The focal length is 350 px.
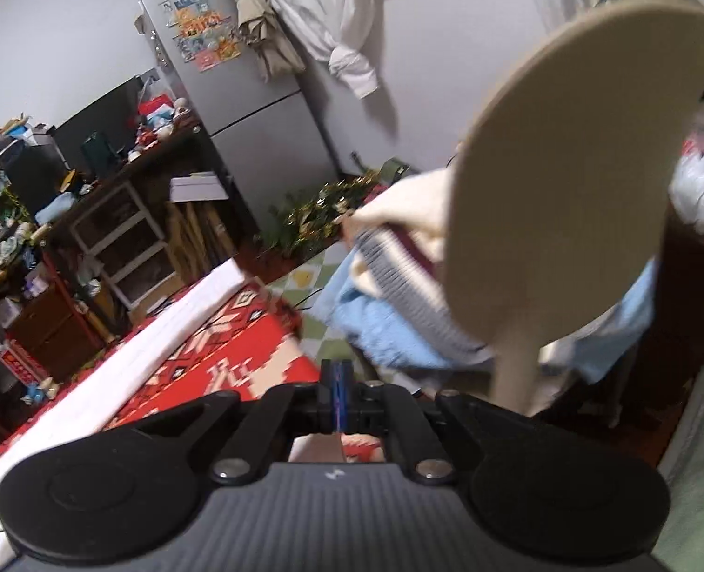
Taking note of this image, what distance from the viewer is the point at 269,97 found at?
1302mm

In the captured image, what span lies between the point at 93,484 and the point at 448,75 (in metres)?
0.989

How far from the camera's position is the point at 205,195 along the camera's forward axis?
1389mm

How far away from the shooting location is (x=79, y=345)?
55.01 inches

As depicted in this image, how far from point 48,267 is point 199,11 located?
1.335 meters

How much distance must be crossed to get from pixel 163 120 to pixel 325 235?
895mm

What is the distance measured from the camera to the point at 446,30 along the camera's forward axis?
66.0cm

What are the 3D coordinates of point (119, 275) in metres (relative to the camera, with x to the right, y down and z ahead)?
(-1.236, -0.060, 1.545)

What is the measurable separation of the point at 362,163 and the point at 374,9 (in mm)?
708

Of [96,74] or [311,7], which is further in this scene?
[96,74]

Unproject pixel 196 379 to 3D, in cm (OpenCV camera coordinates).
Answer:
(-17.9, 10.7, 36.1)

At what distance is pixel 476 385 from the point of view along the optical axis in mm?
314

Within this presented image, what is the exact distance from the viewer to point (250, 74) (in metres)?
1.208

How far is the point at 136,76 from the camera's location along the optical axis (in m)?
1.297

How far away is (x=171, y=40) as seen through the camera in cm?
96.7

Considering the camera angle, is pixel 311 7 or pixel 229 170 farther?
pixel 229 170

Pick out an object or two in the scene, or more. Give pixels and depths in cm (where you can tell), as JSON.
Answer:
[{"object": "round beige board", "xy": [575, 178]}, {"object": "fridge", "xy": [263, 131], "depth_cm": 135.7}, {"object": "red blanket", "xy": [235, 350], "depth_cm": 37.2}]

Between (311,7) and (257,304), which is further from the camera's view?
(311,7)
